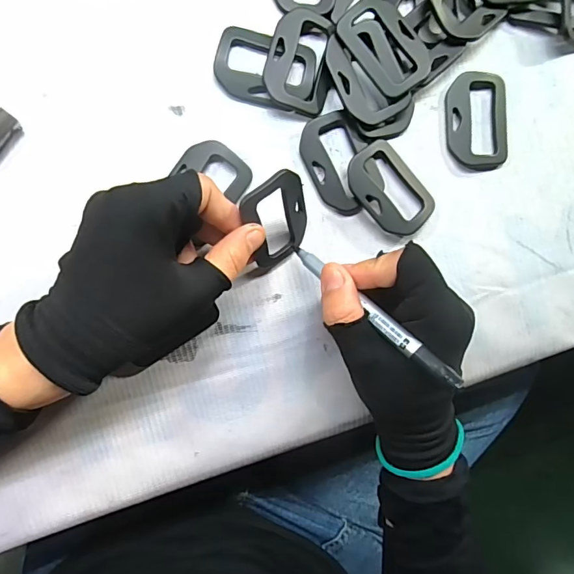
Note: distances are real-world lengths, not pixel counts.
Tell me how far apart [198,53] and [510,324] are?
0.268 metres

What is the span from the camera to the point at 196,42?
269 mm

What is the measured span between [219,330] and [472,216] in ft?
0.604

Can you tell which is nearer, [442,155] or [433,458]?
[433,458]

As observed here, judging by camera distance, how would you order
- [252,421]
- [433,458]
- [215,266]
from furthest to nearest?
[252,421] > [433,458] > [215,266]

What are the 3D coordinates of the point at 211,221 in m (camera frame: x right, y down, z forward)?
(-0.039, -0.034, 0.228)

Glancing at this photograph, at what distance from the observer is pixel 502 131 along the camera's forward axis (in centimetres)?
29.5

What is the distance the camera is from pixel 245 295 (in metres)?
0.276

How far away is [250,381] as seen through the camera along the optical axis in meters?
0.279

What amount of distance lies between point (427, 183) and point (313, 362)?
139 millimetres

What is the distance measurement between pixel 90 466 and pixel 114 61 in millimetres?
243

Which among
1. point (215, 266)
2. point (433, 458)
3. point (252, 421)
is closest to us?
point (215, 266)

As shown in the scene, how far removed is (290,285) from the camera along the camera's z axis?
0.922 ft

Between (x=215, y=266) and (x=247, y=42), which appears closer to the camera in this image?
(x=215, y=266)

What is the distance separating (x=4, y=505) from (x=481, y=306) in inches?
12.62

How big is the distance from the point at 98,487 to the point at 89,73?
0.812 feet

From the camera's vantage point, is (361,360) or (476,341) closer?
(361,360)

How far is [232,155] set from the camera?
0.882 feet

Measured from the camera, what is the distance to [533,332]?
30.4 centimetres

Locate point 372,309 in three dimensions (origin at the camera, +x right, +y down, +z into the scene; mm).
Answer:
(45, 12, 234)

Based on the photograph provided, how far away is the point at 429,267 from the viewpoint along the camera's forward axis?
0.223 meters

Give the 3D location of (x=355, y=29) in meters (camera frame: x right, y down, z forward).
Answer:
(0.042, -0.157, 0.270)

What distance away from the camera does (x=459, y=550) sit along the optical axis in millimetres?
273
